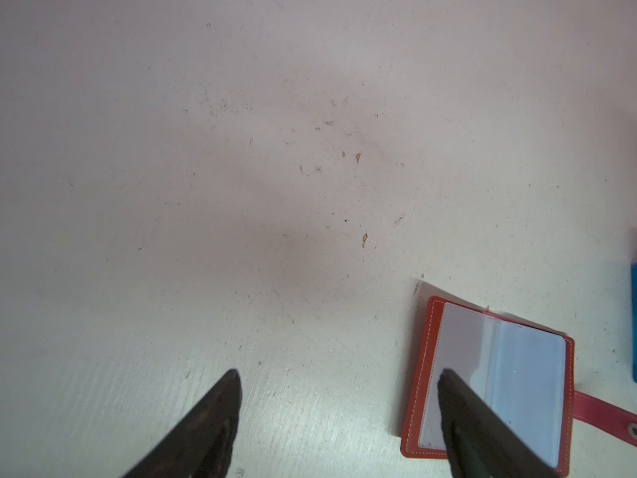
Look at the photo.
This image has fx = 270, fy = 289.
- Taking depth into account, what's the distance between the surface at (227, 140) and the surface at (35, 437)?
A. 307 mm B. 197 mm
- B.
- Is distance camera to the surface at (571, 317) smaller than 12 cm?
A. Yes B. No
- B.
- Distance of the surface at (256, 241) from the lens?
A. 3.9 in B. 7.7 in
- B.
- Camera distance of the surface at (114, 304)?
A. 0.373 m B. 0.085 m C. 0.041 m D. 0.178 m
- D.
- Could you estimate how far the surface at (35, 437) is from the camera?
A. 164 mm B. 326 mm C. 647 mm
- A.
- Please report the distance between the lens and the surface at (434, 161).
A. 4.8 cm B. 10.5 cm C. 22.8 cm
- C.
